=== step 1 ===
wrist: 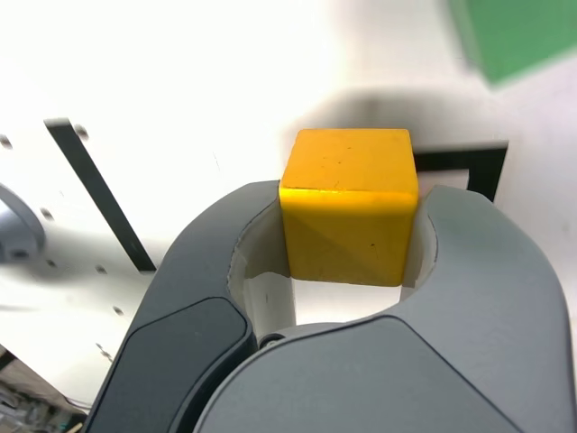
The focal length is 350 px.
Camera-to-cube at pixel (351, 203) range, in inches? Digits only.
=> 4.1
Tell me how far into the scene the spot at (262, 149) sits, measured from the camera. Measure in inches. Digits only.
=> 8.8
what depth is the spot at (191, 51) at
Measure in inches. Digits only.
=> 7.5
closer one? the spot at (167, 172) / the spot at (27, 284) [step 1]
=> spot at (167, 172)
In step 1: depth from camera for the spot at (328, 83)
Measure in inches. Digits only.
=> 7.5
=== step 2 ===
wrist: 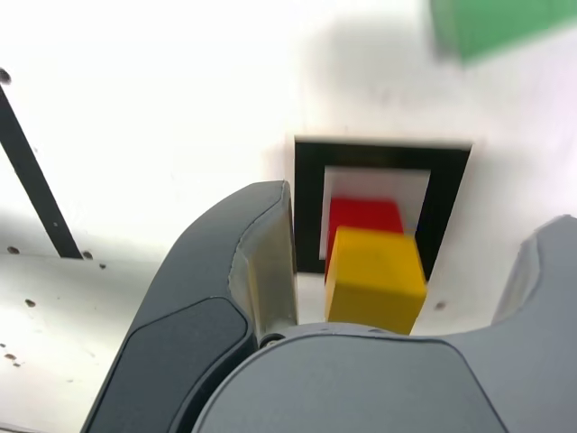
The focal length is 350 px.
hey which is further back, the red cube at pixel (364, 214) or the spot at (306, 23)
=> red cube at pixel (364, 214)
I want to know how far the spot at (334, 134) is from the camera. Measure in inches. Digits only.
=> 7.7
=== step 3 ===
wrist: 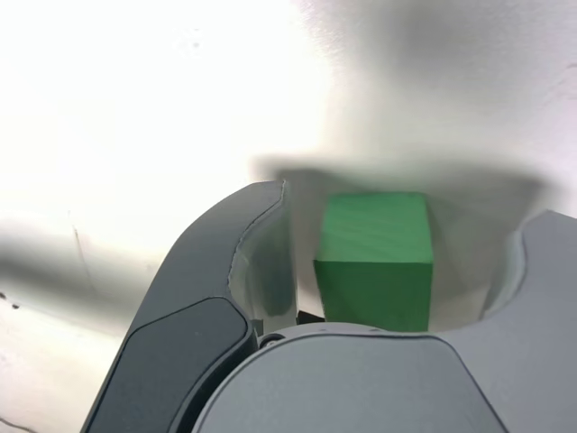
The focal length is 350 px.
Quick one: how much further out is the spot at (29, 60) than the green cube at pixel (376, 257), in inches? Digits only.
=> 1.0
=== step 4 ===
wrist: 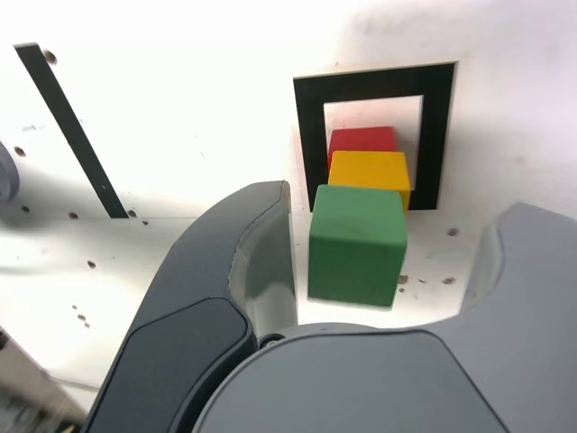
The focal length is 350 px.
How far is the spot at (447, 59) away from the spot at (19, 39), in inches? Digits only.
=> 11.0
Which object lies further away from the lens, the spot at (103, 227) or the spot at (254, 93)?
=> spot at (103, 227)
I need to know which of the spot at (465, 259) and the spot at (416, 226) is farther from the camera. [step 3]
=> spot at (465, 259)
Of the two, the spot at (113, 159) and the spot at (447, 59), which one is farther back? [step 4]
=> spot at (113, 159)
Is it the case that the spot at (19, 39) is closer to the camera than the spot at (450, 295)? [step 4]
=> Yes.
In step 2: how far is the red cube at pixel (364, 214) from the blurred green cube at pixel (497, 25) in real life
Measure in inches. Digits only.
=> 4.2
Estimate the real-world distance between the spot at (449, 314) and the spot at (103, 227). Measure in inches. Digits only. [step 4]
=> 13.4
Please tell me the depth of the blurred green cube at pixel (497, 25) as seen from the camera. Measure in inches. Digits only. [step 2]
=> 4.9
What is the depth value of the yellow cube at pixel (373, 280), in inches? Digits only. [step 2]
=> 6.1
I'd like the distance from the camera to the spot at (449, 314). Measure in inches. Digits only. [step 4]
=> 13.0
